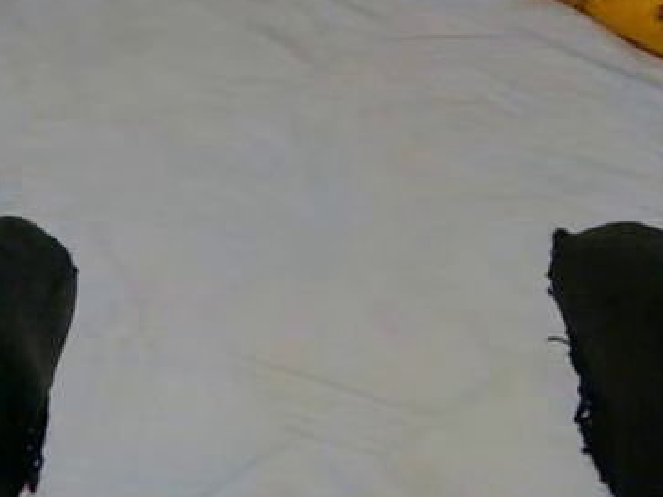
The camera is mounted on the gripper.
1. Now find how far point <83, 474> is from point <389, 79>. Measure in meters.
About 0.438 meters.
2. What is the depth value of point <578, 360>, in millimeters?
About 104 millimeters.
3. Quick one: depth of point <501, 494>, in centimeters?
About 32.9 centimeters.
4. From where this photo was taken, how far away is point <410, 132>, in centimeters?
About 57.0 centimeters.
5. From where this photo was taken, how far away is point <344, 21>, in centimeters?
About 74.9 centimeters.
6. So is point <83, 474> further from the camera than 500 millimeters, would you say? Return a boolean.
False
